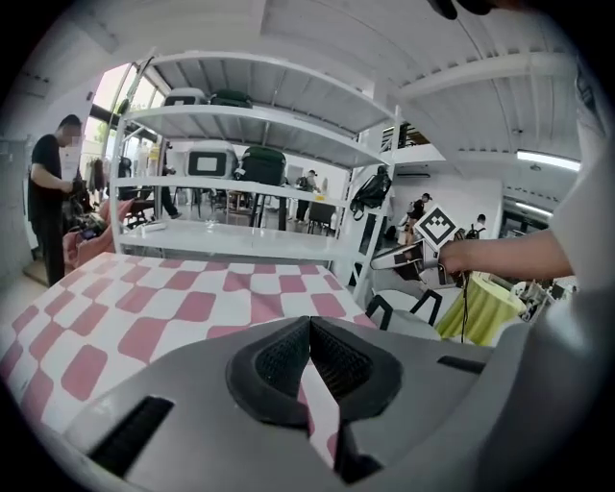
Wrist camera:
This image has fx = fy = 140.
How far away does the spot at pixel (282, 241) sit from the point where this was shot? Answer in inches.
Maybe 45.6 inches.
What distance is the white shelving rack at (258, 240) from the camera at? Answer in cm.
I'd estimate 106.4 centimeters.
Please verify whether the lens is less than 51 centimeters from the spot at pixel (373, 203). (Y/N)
N
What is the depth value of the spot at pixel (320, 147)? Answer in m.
That's 1.038 meters.
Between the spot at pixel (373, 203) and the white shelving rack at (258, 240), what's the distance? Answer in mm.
It comes to 912 millimeters.
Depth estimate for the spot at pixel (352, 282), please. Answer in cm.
194.4 centimeters, roughly.
